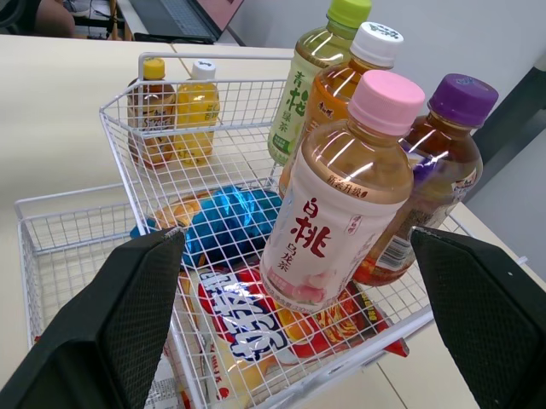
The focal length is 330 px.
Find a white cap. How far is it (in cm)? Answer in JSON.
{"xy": [376, 44], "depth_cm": 22.0}
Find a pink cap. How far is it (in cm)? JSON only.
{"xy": [386, 104], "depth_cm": 15.3}
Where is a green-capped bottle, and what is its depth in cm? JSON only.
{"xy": [322, 47], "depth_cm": 28.2}
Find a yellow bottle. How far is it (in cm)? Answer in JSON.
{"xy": [198, 100], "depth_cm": 44.6}
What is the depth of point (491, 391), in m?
0.068
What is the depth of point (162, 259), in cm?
8.3
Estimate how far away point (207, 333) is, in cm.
28.0
